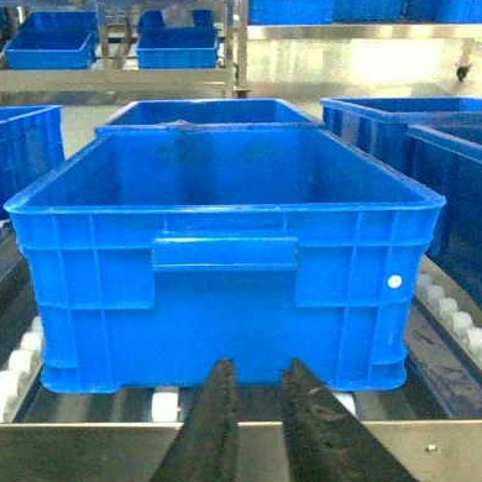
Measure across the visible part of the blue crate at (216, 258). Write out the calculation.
Real size: about 28.9 cm
Edge pixels: (28, 260), (421, 256)
Size in the image = sqrt((421 - 28)^2 + (260 - 256)^2) = 393 px
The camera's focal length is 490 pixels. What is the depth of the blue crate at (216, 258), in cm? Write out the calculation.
Distance from the camera = focal length * real size / size in the image = 490 * 28.9 / 393 = 36.0 cm
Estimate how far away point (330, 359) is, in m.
0.40
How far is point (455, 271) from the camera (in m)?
0.63
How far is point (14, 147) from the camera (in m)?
0.86
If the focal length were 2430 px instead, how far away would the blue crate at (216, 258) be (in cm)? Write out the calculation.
Distance from the camera = focal length * real size / size in the image = 2430 * 28.9 / 393 = 178.7 cm
